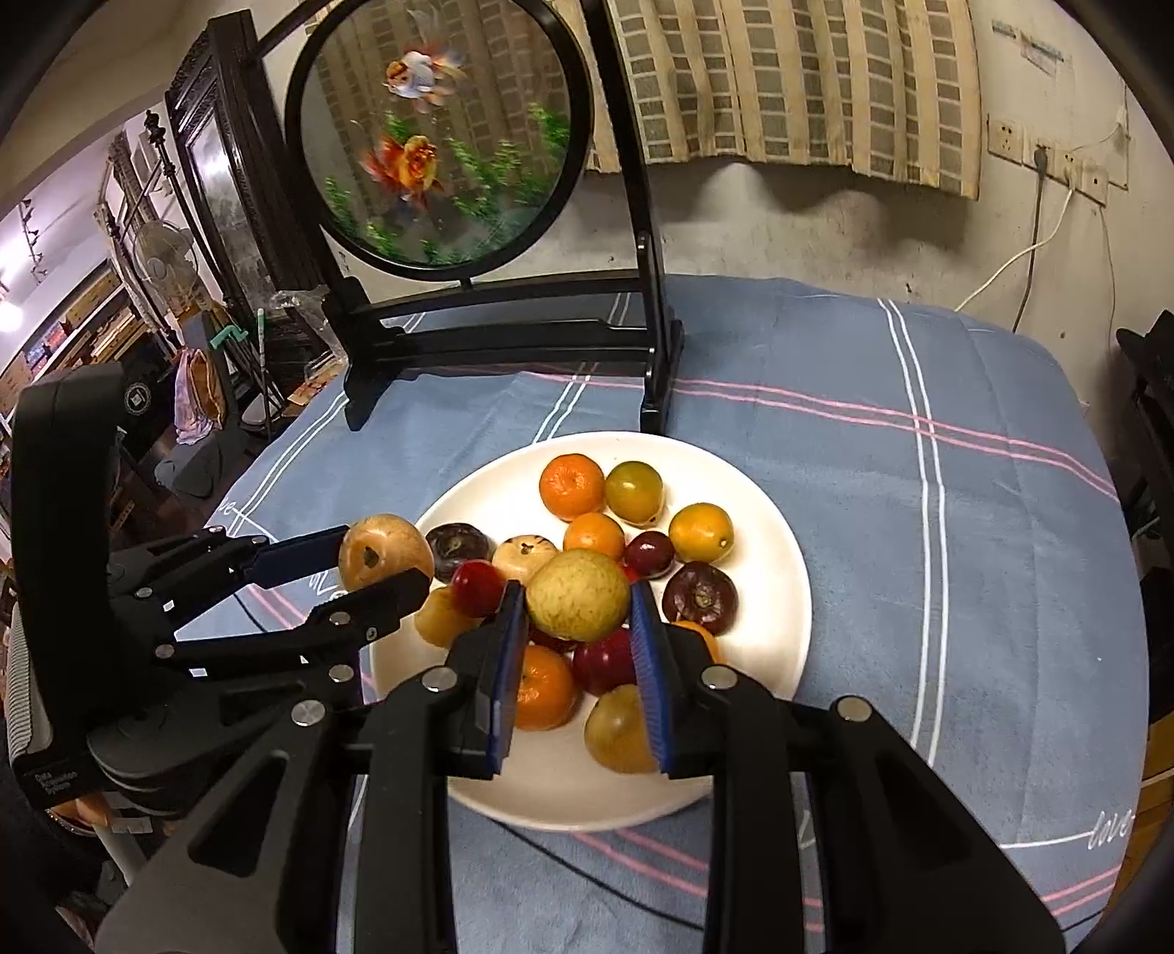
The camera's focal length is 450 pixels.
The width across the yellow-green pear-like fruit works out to 27 millimeters.
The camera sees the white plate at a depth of 250 millimeters.
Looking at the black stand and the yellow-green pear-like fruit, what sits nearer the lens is the yellow-green pear-like fruit.
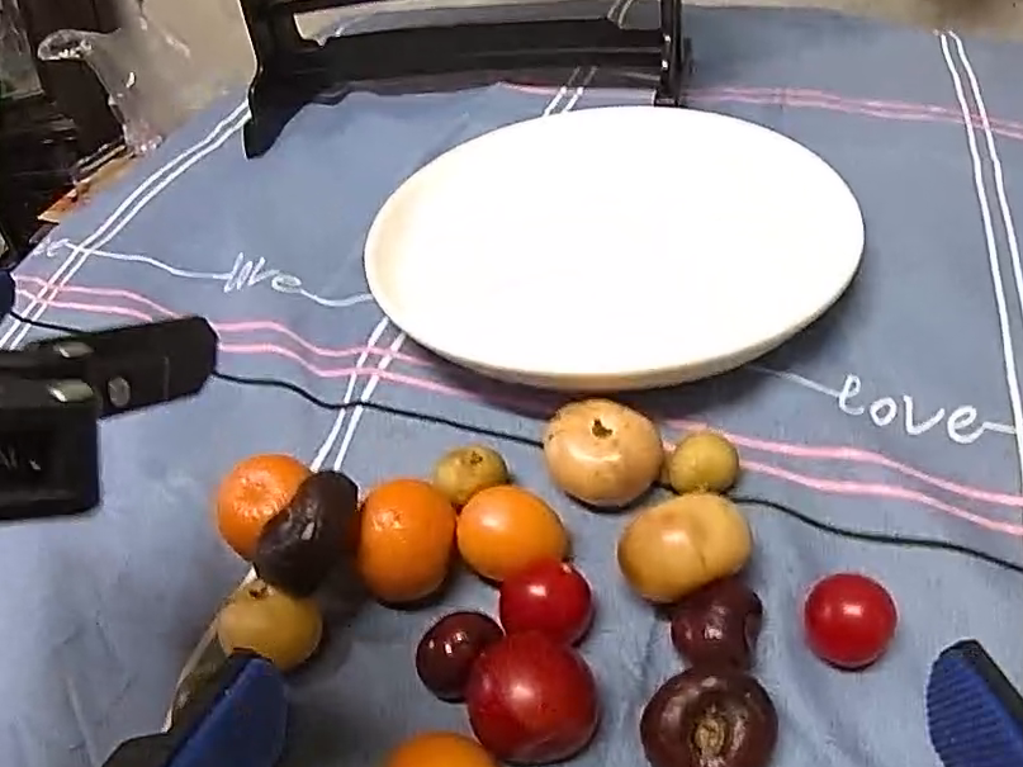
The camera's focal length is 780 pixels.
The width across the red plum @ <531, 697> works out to 40 millimeters.
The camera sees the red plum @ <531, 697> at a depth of 219 millimeters.
